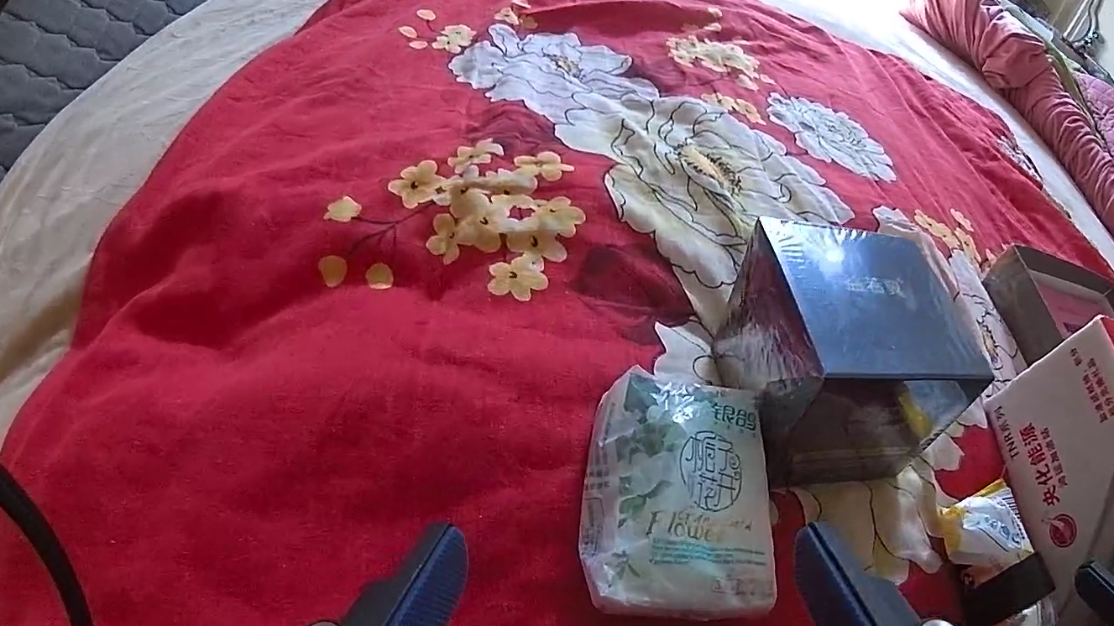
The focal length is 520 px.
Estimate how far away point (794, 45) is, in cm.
43.0
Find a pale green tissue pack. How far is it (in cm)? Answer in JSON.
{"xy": [678, 500], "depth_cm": 14.4}
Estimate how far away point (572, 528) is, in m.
0.16
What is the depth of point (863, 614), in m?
0.08
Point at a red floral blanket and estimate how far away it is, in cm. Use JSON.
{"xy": [303, 350], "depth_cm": 15.6}
